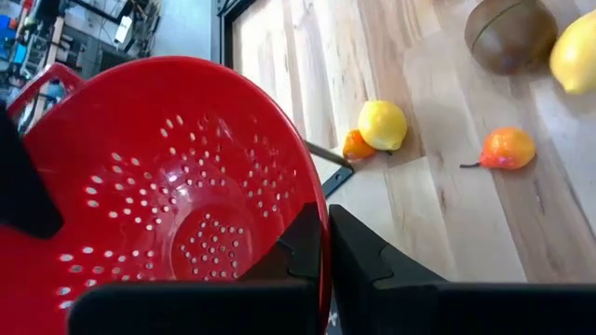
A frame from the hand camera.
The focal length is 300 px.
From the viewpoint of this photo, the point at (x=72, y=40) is 316.8 cm away.
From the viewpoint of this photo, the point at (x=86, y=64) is 316.7 cm away.
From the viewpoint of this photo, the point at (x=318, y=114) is 37.9 cm away.
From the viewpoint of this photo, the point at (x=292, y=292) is 3.4 cm away.
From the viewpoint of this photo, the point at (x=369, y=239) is 7.6 cm away.
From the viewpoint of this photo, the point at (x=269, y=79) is 46.2 cm away.
